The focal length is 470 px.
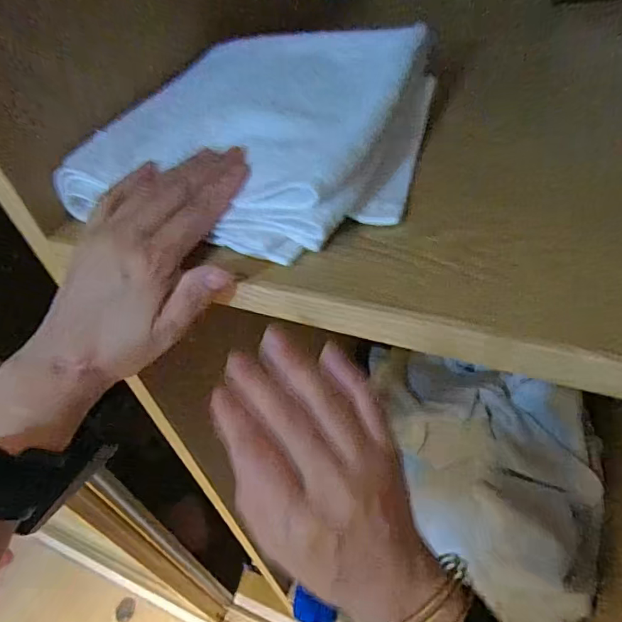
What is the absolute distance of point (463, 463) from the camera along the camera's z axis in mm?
754

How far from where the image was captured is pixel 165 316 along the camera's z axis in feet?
0.774

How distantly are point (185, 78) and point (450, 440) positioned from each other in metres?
0.652

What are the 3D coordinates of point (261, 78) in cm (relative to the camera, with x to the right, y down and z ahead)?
(-3.4, -16.1, 32.7)

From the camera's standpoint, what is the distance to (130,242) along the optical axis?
0.243 meters

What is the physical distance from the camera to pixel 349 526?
20.1cm

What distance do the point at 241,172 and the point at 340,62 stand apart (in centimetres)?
11.8

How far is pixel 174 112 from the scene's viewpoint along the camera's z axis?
0.315 meters

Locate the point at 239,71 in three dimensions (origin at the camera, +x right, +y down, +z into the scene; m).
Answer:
(-0.052, -0.171, 0.340)

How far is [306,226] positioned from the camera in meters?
0.243

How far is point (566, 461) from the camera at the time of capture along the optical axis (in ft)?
2.267

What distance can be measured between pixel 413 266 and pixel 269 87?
17.0cm

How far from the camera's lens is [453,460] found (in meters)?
0.761

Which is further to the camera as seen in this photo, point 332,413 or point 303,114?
point 303,114

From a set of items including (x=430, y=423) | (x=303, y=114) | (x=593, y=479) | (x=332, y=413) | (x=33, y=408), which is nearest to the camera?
(x=332, y=413)

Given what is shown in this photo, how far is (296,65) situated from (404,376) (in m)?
0.611

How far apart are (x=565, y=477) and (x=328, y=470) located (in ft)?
2.047

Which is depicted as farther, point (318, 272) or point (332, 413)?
point (318, 272)

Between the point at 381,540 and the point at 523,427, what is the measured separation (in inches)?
23.91

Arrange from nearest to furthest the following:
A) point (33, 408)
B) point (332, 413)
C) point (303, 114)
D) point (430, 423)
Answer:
1. point (332, 413)
2. point (33, 408)
3. point (303, 114)
4. point (430, 423)

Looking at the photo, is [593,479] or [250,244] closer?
[250,244]

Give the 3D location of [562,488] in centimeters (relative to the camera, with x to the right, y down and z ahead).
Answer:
(36.1, 25.5, 68.1)

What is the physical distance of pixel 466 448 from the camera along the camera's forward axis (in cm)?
75.9
